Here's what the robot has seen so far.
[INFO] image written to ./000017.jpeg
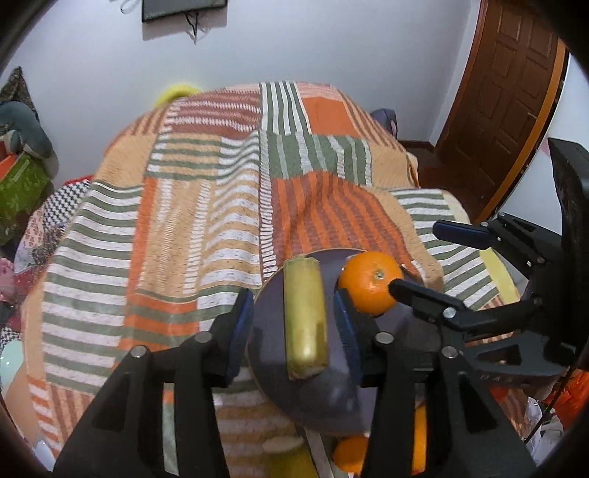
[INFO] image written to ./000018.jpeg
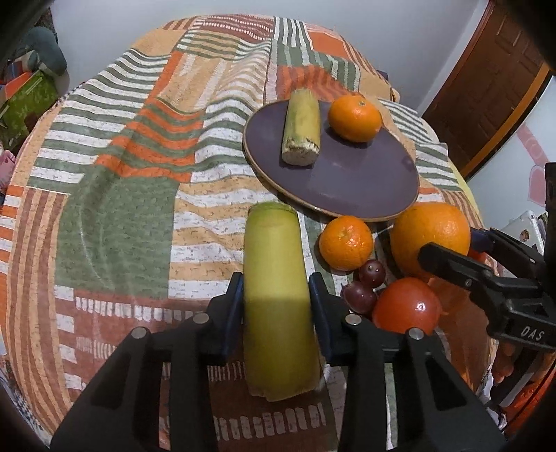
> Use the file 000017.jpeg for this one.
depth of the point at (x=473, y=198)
149.6 centimetres.
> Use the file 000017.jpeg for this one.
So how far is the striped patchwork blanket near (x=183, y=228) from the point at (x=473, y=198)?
211.2 centimetres.
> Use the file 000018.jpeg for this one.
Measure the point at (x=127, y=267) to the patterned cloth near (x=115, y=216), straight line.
4.3 centimetres.
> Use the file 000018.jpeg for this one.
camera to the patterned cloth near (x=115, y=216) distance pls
12.6 centimetres.
